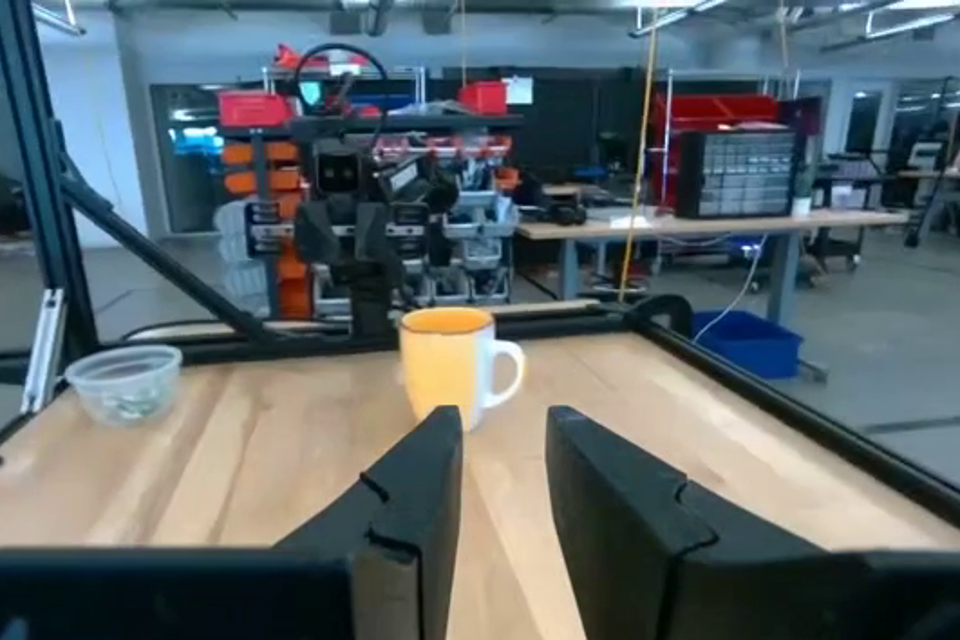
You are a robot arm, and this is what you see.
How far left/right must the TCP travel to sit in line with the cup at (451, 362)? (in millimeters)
6mm to the left

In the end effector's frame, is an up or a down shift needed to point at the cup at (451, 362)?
down

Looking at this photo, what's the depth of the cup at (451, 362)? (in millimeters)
~502mm

